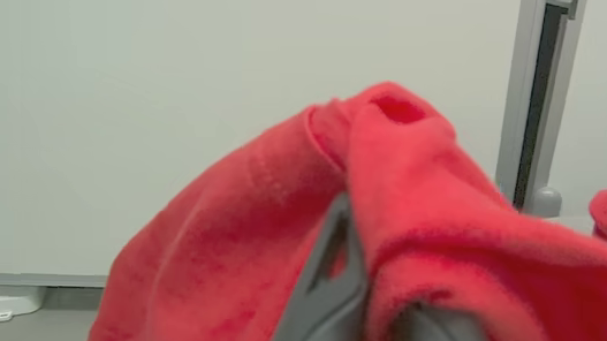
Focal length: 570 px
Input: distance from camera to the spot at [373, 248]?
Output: 3.1 in
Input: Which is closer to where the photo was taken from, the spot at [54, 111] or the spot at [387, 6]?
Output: the spot at [387, 6]
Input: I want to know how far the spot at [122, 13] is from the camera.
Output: 27.3 in
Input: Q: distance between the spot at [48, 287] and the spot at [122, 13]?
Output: 20.0 in
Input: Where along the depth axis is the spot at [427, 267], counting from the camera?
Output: 2.9 in
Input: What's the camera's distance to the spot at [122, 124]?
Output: 29.8 in
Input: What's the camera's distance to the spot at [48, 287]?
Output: 38.3 in
